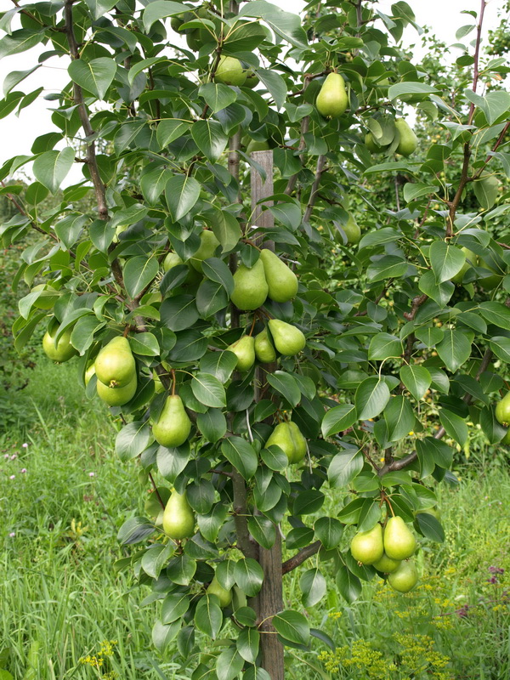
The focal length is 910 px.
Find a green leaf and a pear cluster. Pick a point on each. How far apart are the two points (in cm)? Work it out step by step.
Green leaf: pixel (93, 75), depth ~ 139.0 cm
Pear cluster: pixel (388, 552), depth ~ 154.9 cm
Gap across the image ~ 90.0 cm
Depth gap = 154.9 - 139.0 = 15.9 cm
Straight-line distance = sqrt(gap across the image**2 + depth gap**2) = sqrt(90.0**2 + 15.9**2) = 91.4 cm
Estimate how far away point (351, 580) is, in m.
1.675
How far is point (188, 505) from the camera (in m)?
1.661
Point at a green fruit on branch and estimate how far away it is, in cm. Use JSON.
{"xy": [172, 423], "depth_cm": 149.3}
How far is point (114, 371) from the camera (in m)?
1.395
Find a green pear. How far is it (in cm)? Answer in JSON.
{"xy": [278, 277], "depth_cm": 158.4}
